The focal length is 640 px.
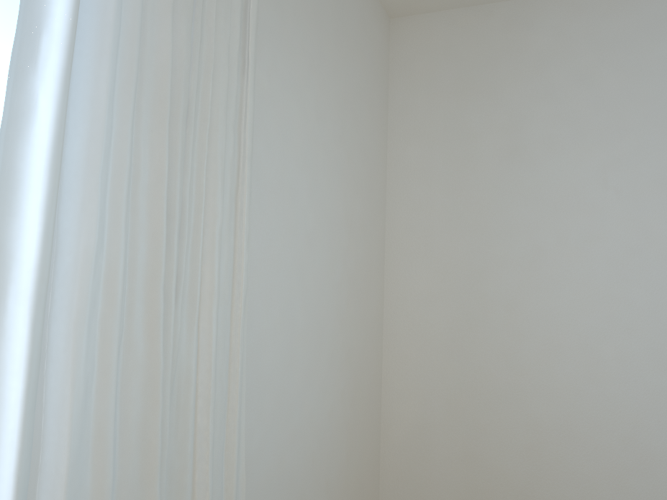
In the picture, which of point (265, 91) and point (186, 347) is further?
point (265, 91)

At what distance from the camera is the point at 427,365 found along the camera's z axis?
2.82 metres

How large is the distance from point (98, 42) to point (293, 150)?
3.22 feet

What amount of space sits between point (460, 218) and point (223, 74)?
1.61m

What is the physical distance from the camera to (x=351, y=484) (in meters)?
2.51

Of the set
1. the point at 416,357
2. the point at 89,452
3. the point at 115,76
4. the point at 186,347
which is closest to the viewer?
the point at 89,452

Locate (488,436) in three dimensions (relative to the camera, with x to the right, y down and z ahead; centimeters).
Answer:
(64, 77, 269)

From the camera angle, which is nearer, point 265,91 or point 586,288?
point 265,91

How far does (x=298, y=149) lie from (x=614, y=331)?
4.84 ft

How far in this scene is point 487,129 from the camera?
285cm

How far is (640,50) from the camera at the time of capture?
104 inches

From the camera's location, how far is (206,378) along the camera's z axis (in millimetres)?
1385

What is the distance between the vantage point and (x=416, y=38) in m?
3.02

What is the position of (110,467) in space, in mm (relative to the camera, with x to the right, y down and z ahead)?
(-371, 360, 1075)

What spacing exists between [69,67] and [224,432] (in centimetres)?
89

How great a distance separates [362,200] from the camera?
8.73 ft

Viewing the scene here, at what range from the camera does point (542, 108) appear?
2.77m

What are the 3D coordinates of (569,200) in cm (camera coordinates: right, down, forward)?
(99, -21, 268)

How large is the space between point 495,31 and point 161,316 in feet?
7.54

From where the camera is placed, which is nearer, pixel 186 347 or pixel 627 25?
pixel 186 347

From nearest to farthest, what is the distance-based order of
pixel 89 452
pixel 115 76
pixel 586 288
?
pixel 89 452 < pixel 115 76 < pixel 586 288

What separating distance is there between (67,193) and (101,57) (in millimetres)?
248

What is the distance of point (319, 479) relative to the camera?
221 cm
